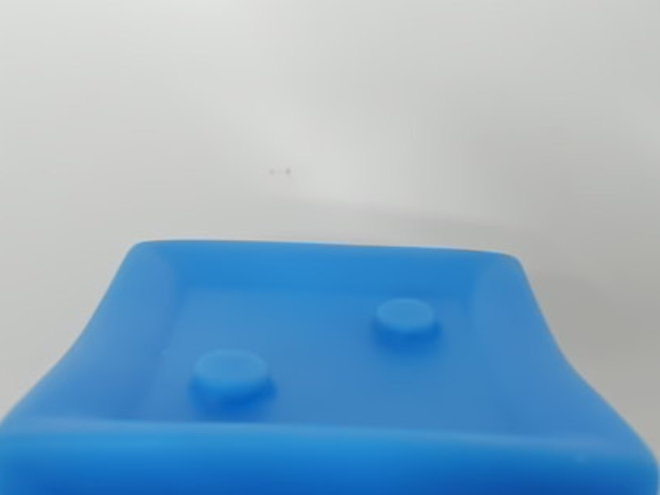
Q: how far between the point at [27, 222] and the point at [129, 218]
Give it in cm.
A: 1.7 cm
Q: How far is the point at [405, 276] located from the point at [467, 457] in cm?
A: Just about 3.8 cm.
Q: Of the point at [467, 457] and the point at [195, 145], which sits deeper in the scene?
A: Farther: the point at [195, 145]
